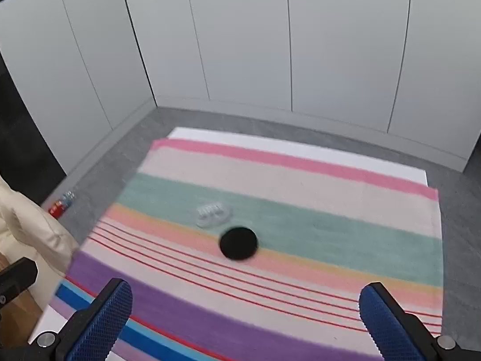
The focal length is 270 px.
[INFO] the black round disc at (237, 243)/the striped cloth at (265, 323) farther from lens: black round disc
[INFO] the black round disc at (237, 243) span across (cm): 5.3
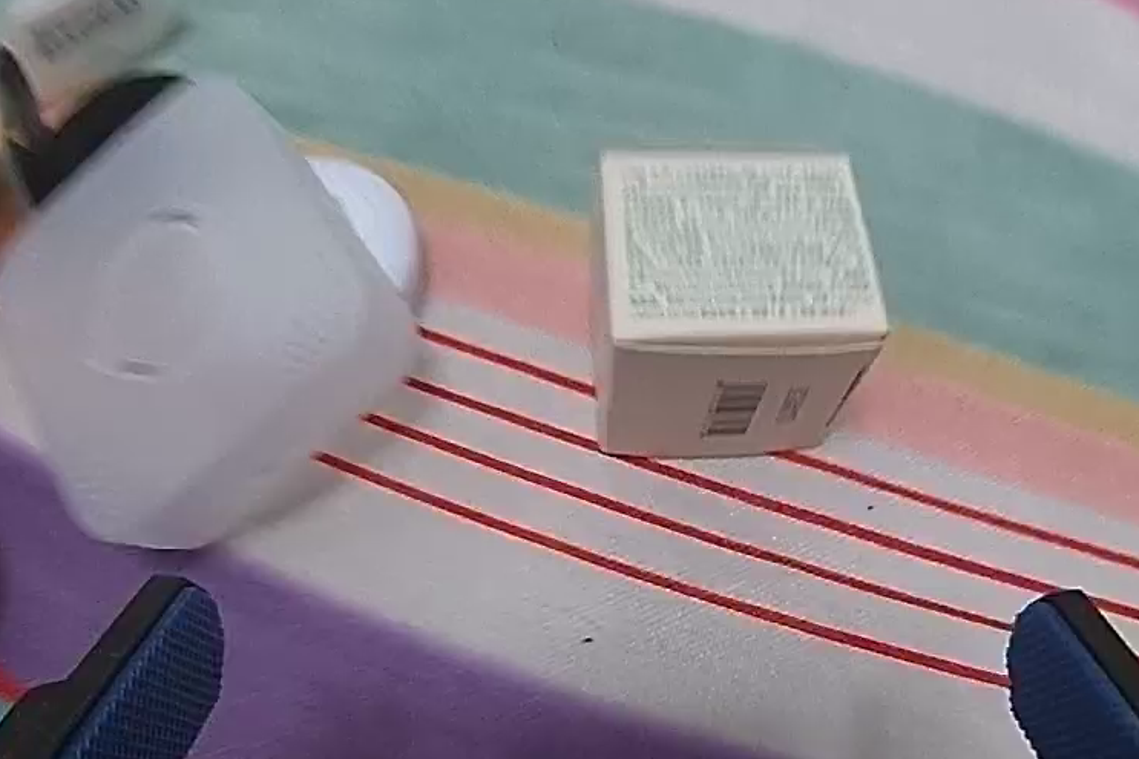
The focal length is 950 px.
[INFO] the carton at (736, 298)/the small grey tin at (100, 14) farther from lens: small grey tin
[INFO] the carton at (736, 298) span across (cm): 5.3
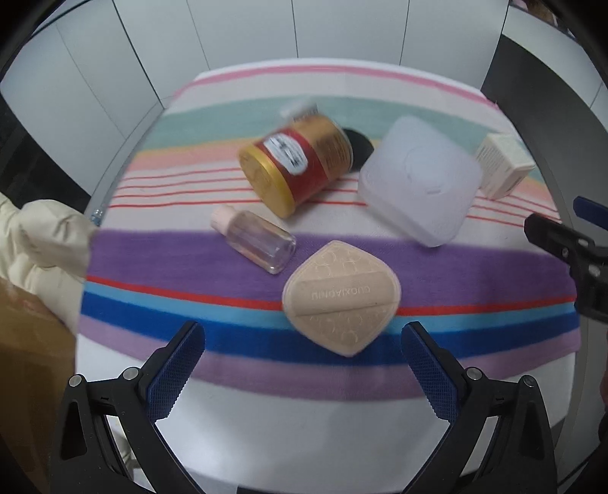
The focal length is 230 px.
[INFO] the beige makeup sponge at (341, 297)/the striped cloth at (160, 251) farther from lens: striped cloth
[INFO] the beige makeup sponge at (341, 297) span across (cm): 6.3
